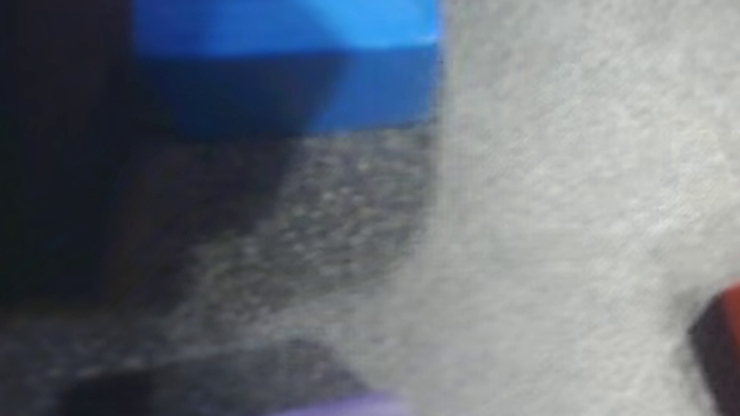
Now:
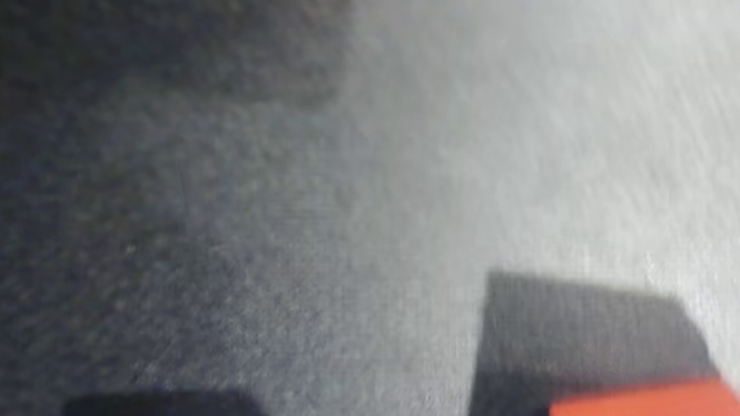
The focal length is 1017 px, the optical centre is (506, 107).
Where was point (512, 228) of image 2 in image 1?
[600, 359]
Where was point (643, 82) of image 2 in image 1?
out of view
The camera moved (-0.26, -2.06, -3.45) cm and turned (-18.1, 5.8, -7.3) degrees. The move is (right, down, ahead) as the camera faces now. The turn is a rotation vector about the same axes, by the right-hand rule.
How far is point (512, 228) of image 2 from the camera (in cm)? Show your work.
In image 1: (600, 359)
Lens distortion: small
Corrected for the turn = (600, 359) rotated by (18.1, -5.8, 7.3) degrees = (484, 36)
Shift in y = 36 - 228 = -192 px
Pixels from centre = 36 - 107 = -71 px
Depth = (focal length · move down - pixels from centre · move ahead) / shift = (1017 · (-2.06) - (-71) · (-3.45)) / (-192) = (-2095.02 - 244.95) / (-192) = -2339.97 / (-192) = 12.2 cm
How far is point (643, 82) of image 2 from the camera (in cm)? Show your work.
In image 1: out of view, so can't triangulate
Estimated depth ≈ 12.6 cm
